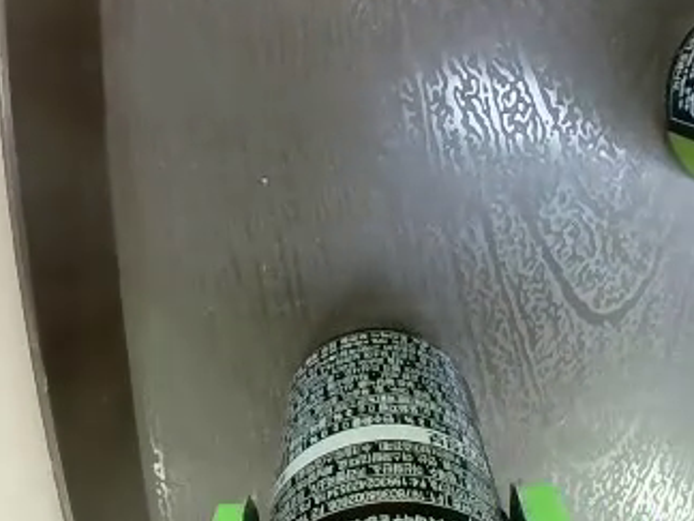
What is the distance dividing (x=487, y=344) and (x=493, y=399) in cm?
1.9

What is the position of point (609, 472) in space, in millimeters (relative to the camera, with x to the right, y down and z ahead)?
(85, 68, 235)

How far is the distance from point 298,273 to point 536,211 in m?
0.066

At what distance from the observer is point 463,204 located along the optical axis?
20.4 centimetres

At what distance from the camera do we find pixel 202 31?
0.187 metres

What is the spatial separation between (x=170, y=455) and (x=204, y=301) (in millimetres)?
53

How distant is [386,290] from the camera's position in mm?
211

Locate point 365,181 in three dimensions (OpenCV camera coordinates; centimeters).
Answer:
(0.5, -2.1, 20.1)

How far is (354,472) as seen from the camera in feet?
0.477

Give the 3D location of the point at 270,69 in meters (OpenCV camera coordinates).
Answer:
(-0.019, -0.048, 0.191)

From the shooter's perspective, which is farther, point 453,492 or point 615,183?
point 615,183

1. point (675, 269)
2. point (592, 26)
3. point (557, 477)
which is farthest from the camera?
point (557, 477)

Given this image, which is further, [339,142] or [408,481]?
[339,142]

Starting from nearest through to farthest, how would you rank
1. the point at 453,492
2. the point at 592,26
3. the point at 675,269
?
the point at 453,492, the point at 592,26, the point at 675,269

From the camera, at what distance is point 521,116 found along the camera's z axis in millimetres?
197

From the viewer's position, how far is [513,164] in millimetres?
201

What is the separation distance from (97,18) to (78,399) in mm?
101

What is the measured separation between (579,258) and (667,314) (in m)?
0.035

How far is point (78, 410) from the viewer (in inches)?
7.94

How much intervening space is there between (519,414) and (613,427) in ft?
0.106

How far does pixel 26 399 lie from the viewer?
22.2 cm

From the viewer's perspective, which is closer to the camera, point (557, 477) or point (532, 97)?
point (532, 97)

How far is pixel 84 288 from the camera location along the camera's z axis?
0.197 meters
